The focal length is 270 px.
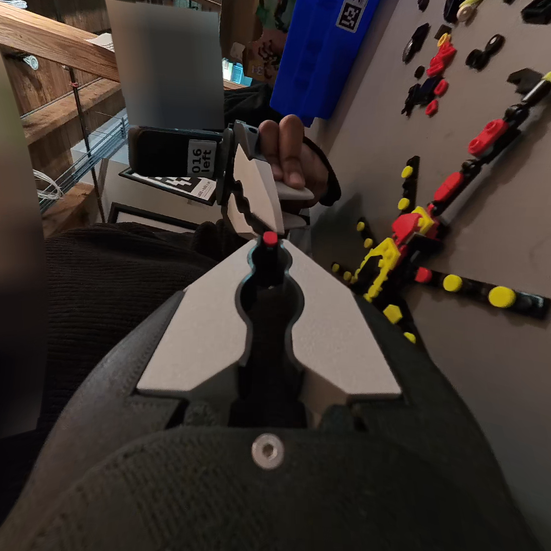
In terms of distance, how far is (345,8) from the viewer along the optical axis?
33.7 cm

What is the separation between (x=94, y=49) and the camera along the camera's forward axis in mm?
1543

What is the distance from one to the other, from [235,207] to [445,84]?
0.164 metres

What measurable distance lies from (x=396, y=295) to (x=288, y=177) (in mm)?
119

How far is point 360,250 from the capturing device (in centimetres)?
24.1

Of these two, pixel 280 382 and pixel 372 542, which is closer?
pixel 372 542

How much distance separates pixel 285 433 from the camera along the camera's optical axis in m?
0.054

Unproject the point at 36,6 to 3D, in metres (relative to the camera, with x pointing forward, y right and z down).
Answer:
(2.678, -2.517, -2.829)

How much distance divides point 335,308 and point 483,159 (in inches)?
4.16

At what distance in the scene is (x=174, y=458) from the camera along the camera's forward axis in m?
0.050

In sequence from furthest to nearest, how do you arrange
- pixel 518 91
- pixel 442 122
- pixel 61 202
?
pixel 61 202 > pixel 442 122 > pixel 518 91

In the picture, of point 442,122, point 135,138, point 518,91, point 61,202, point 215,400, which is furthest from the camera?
point 61,202

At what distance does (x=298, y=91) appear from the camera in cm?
40.6

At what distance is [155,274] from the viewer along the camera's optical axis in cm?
32.3

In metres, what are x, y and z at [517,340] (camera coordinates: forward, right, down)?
(0.104, 0.090, 0.024)

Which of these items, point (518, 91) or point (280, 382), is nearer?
point (518, 91)

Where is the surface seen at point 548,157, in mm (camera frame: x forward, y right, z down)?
(106, 106, -46)

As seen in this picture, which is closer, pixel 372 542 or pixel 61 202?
pixel 372 542

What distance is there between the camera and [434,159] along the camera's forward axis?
0.171 metres

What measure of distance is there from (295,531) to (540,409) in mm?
98

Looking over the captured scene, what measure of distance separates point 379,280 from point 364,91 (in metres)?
0.273

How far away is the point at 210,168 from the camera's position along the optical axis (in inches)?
10.88

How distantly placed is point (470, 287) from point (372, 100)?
0.843 feet
